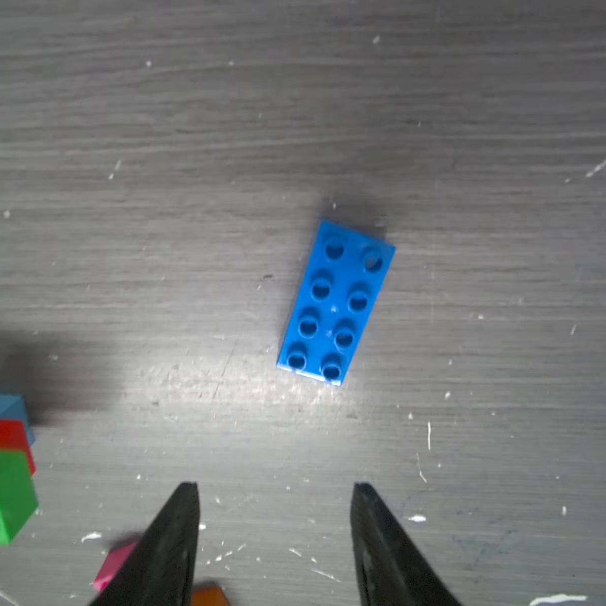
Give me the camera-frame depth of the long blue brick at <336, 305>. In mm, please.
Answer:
Estimated at 140 mm.
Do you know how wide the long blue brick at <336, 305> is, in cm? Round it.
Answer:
I'd put it at 3 cm.
